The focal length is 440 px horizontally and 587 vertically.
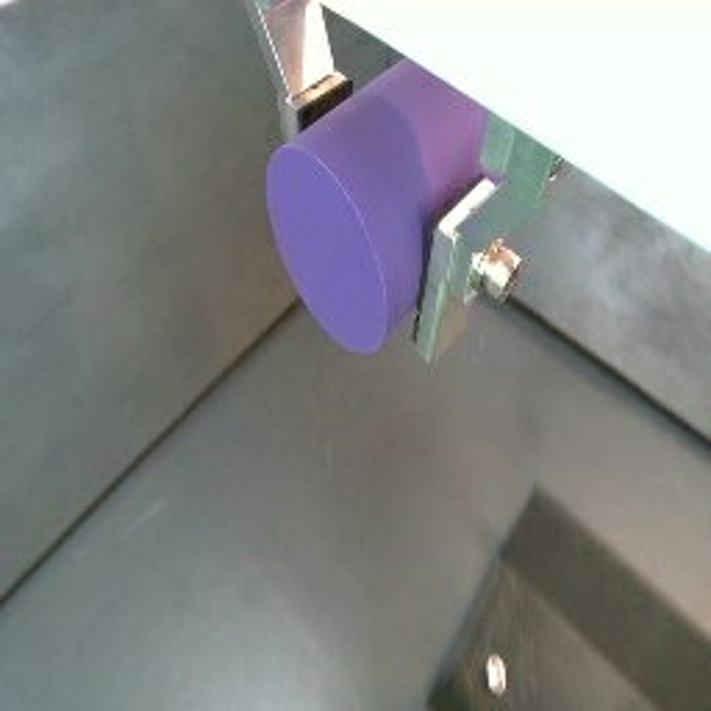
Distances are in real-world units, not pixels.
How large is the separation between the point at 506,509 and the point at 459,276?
0.682 ft

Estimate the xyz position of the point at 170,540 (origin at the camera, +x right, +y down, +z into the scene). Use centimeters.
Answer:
(-11.1, 8.6, 27.2)

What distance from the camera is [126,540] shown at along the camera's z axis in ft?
0.890

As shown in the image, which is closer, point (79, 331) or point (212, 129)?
point (79, 331)

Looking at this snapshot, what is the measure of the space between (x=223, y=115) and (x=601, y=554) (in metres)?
0.321

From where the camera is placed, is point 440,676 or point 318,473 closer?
point 440,676

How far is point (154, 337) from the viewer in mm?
292

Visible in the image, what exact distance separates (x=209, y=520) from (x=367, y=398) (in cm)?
12.5

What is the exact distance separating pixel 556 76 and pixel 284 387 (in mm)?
272

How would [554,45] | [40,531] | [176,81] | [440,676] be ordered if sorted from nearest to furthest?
[554,45], [440,676], [40,531], [176,81]

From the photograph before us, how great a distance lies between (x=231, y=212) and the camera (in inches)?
12.60

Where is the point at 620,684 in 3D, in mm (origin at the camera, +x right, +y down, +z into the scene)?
(147, 131, 231)

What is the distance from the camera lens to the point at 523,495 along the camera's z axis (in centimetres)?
28.6

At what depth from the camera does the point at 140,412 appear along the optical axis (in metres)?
0.289

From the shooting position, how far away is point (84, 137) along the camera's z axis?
10.53 inches

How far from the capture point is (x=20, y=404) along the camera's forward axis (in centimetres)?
25.2

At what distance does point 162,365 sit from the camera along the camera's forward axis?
11.66 inches

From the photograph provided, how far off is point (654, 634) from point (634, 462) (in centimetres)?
9.9

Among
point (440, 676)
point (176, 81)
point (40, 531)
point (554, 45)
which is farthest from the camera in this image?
point (176, 81)

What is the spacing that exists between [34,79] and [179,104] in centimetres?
8.1

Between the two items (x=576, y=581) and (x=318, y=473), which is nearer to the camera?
(x=576, y=581)

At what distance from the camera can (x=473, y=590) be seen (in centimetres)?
25.9

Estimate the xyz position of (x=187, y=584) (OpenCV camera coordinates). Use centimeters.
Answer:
(-9.6, 10.2, 26.0)
